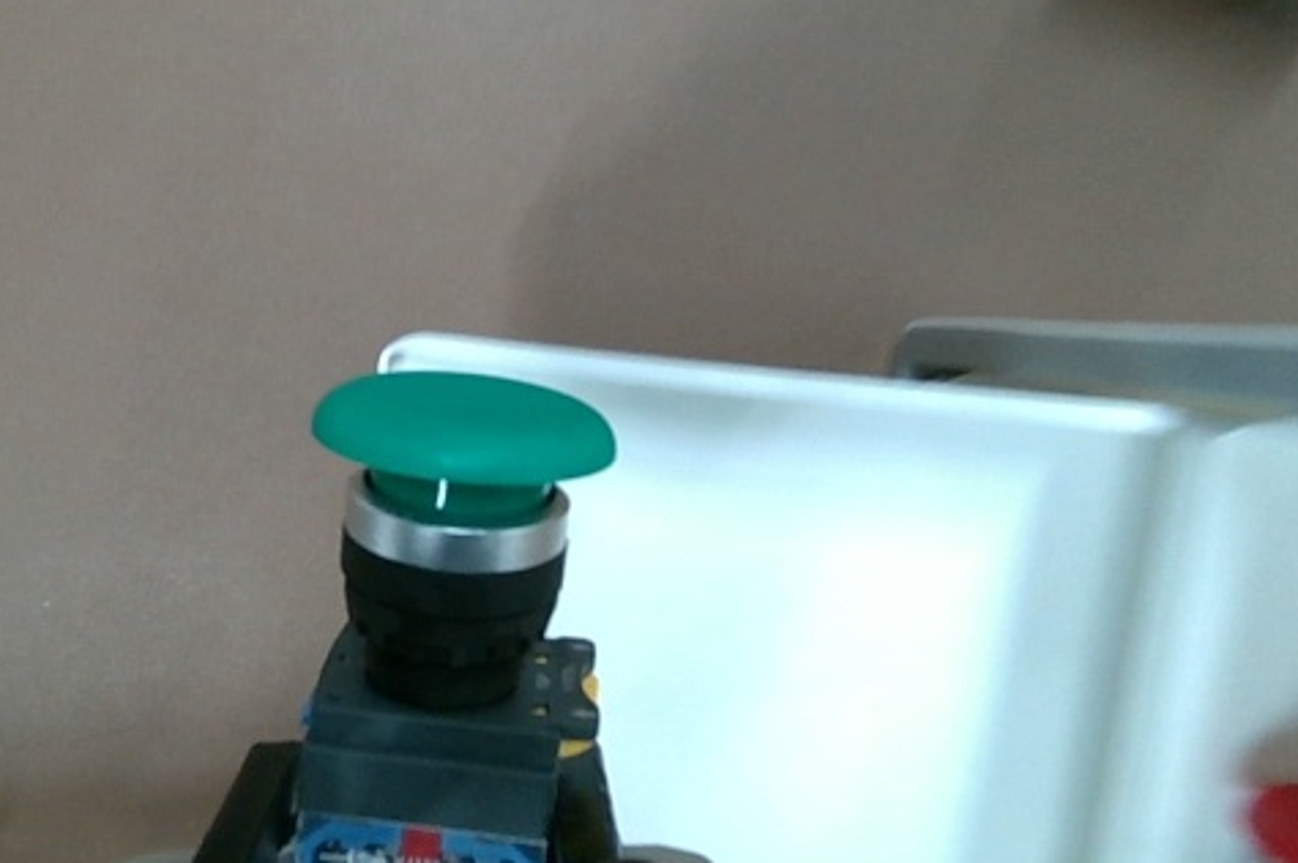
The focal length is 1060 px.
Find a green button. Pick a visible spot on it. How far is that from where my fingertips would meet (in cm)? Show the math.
Where the fingertips would meet: at (423, 796), depth ≈ 16.4 cm
Green button: at (460, 427), depth ≈ 13.3 cm
Forward = object depth − fingertip depth = 13.3 − 16.4 = -3.1 cm
Right of the fingertips ≈ 0.7 cm
Down from the fingertips ≈ -5.8 cm
Straight-line distance = √(forward² + right² + down²) = √((-3.1)² + 0.7² + (-5.8)²) = 6.6 cm
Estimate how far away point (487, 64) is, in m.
0.331
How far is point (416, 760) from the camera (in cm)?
13.4
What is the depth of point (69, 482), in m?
0.349
